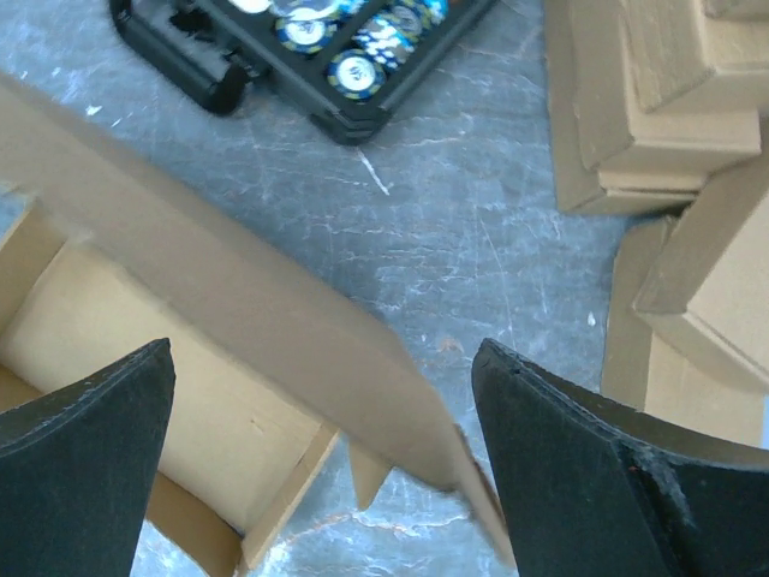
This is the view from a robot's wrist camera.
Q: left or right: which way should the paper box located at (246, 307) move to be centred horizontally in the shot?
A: Right.
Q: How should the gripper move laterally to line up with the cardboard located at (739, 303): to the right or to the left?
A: Right.
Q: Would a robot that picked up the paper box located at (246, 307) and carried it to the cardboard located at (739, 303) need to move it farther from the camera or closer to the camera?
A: Farther.
